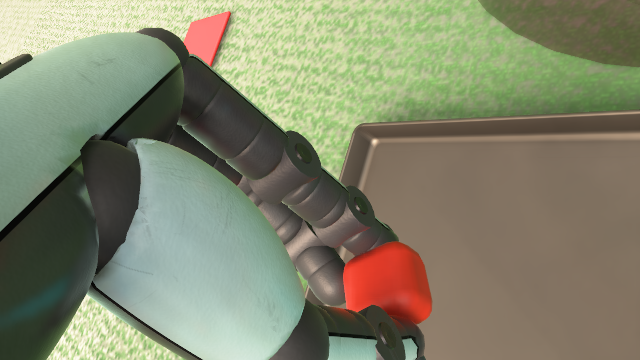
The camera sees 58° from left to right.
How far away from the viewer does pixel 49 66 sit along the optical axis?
84mm

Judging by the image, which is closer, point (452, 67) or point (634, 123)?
point (634, 123)

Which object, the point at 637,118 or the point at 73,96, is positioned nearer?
the point at 73,96

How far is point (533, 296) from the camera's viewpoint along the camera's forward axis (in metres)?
0.302

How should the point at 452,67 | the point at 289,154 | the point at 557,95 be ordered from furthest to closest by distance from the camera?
the point at 452,67 → the point at 557,95 → the point at 289,154

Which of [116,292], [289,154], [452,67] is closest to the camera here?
[116,292]

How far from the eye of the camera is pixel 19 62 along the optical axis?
85mm

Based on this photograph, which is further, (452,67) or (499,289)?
(452,67)

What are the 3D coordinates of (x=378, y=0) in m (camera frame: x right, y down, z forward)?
(0.050, -0.154, 0.497)

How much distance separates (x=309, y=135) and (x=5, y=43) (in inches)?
46.58

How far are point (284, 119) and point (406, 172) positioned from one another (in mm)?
167

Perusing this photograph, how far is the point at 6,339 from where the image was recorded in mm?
58

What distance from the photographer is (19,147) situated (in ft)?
0.220

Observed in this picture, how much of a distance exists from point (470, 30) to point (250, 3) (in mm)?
310

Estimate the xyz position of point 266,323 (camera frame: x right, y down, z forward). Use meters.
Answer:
(-0.008, 0.021, 0.086)

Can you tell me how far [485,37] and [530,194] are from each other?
5.22 inches

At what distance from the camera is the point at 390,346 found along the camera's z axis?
118 millimetres

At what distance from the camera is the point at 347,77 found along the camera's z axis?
0.485m

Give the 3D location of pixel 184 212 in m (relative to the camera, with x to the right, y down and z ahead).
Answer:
(-0.018, 0.004, 0.078)

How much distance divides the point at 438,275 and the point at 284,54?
300 mm

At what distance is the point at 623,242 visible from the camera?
0.283 metres

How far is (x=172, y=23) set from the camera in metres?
0.768
